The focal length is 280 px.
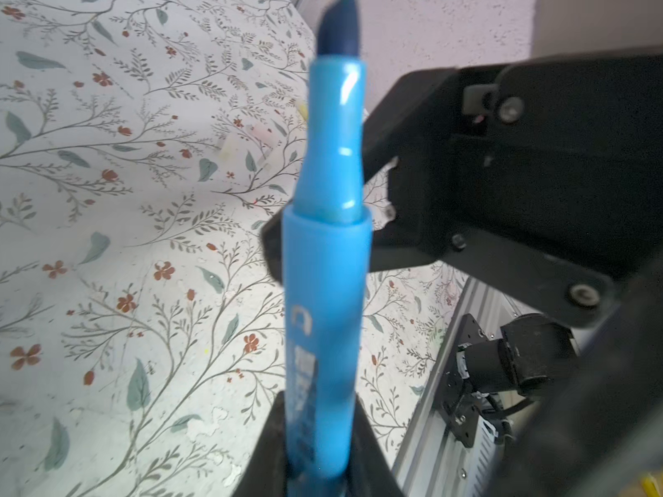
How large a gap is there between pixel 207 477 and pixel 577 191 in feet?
0.841

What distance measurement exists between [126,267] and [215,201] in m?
0.106

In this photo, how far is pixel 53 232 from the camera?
7.72 inches

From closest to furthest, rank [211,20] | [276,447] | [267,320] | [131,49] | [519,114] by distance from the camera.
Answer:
[276,447], [519,114], [267,320], [131,49], [211,20]

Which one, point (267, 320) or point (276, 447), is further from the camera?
point (267, 320)

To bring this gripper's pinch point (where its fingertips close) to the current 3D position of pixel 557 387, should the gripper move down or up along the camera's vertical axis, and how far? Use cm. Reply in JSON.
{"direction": "up", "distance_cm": 2.9}

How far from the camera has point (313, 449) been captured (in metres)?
0.058

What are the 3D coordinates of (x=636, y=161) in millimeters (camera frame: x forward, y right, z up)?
(68, 70, 19)

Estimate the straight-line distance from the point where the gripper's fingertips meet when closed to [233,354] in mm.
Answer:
171

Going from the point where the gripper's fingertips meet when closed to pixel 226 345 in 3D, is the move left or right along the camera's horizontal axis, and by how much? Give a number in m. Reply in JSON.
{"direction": "left", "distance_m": 0.087}

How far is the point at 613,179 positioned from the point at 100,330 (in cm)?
27.2

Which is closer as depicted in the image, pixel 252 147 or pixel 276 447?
pixel 276 447

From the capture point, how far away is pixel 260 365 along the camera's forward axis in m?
0.251

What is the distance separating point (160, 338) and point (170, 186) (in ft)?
0.451

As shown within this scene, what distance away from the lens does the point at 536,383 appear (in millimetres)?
344

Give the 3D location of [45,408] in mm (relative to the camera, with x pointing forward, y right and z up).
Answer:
(160, -172, -91)

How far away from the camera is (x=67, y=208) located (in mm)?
208

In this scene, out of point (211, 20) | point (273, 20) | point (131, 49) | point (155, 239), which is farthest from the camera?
point (273, 20)

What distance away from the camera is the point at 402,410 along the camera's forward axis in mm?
333

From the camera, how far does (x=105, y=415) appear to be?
0.577 feet

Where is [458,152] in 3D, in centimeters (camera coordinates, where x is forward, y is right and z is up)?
(10.4, 4.6, 3.3)

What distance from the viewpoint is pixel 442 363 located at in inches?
16.32

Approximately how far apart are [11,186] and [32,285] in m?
0.076

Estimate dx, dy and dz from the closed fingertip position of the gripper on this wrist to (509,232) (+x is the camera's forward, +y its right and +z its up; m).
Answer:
(0.004, 0.066, 0.055)

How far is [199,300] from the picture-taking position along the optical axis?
241mm

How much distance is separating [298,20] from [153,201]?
581 millimetres

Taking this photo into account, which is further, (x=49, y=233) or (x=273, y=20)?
(x=273, y=20)
